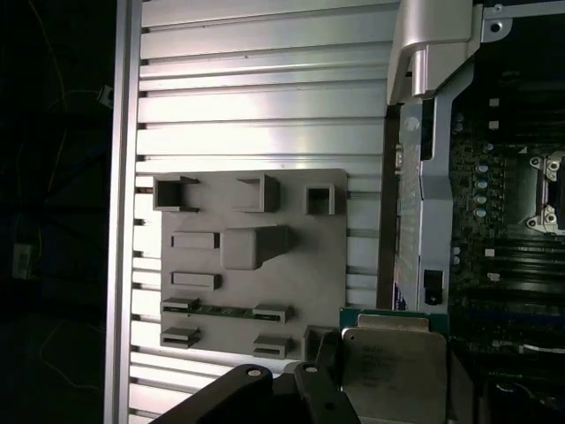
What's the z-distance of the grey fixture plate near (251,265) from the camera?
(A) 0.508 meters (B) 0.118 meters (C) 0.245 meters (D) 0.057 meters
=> C
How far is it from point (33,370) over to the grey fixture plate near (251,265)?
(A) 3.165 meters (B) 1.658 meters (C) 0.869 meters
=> B
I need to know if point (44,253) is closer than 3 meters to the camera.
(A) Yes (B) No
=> A
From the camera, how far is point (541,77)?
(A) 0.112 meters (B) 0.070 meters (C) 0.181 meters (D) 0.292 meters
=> D
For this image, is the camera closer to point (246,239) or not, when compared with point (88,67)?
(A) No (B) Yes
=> B
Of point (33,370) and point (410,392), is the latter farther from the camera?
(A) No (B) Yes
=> A
